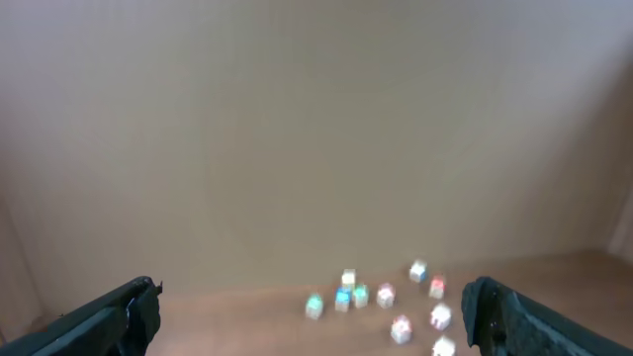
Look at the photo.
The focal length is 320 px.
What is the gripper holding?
The gripper isn't holding anything.
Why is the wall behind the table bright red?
The wall isn't bright red; it's a plain beige-grey.
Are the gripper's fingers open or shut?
Wide open
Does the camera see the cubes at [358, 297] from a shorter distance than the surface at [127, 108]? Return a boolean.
False
